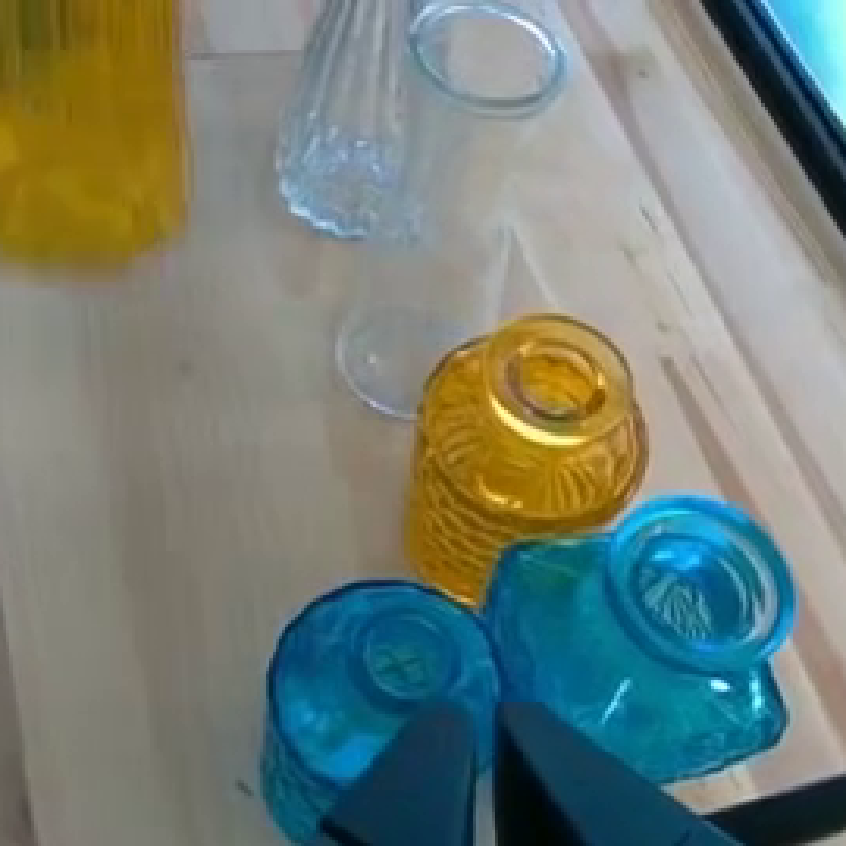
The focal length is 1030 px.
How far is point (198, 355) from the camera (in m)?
0.402
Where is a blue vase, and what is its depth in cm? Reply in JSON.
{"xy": [640, 612], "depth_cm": 24.3}
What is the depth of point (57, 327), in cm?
39.7
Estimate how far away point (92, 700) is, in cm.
33.6
